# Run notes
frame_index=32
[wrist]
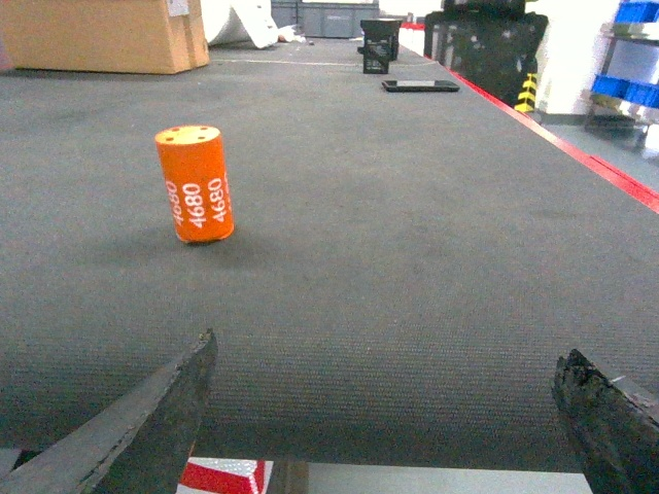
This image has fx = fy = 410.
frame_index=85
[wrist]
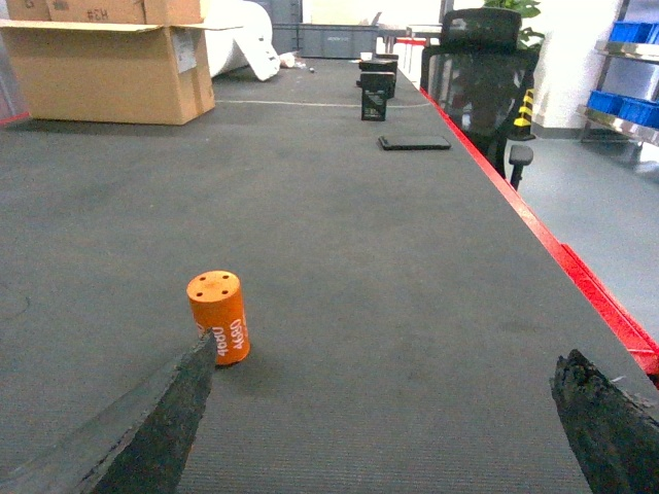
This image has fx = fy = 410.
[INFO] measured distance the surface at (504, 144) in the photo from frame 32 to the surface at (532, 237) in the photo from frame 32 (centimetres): 29.7
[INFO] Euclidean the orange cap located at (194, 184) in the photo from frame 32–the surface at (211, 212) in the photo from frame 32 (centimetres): 2.5
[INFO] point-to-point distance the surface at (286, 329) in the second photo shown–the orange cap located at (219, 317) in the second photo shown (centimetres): 9.4
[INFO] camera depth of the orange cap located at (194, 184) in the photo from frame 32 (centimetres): 29.1
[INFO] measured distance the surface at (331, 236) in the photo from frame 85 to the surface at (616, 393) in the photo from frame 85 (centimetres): 53.7
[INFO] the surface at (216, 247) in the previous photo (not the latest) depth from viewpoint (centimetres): 31.6
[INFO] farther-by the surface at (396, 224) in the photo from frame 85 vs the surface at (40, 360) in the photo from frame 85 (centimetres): 26.6
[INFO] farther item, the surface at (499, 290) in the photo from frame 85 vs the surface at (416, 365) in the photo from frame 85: surface at (499, 290) in the photo from frame 85
